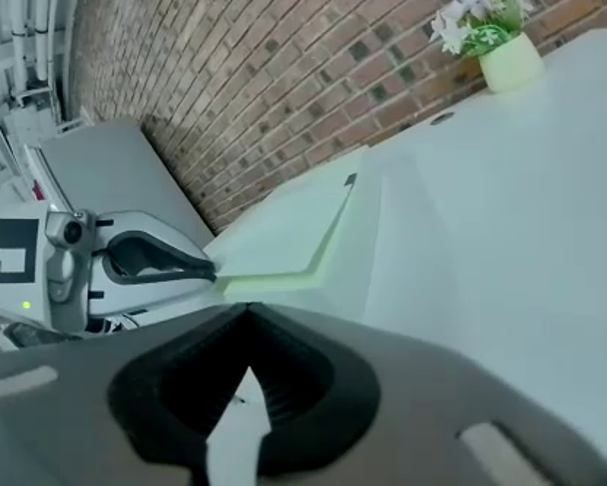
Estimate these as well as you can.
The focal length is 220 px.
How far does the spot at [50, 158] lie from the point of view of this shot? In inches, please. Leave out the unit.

18

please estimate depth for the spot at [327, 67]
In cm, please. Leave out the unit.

48

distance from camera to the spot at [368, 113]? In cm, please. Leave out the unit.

54

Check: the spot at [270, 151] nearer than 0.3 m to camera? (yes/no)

No

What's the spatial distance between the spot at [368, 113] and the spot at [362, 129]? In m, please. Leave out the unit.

0.05

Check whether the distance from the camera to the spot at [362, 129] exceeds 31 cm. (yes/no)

Yes

